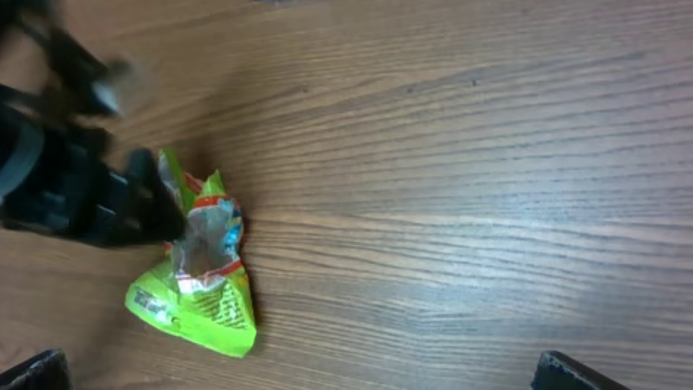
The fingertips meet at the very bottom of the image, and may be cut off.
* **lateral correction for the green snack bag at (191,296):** left
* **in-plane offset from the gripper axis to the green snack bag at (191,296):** left by 95 mm, down by 175 mm
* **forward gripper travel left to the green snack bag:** 268 mm
